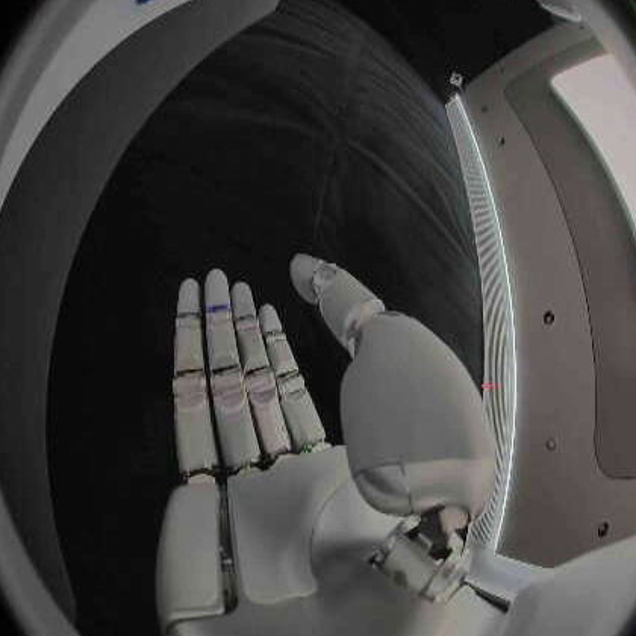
I need to know which is nearer the camera, the surface at 256,283 or the surface at 377,220. Answer: The surface at 256,283, it seems.
Which lies at a shorter distance from the camera: the surface at 282,297 or the surface at 423,317? Answer: The surface at 282,297, it seems.
I want to know how far the surface at 246,140 is from the camera. A rough figure will do. Answer: 59 cm or so.
Please tell me the depth of the surface at 227,212 as seen from the camera. A rough figure will do. Answer: I'd say 54 cm.
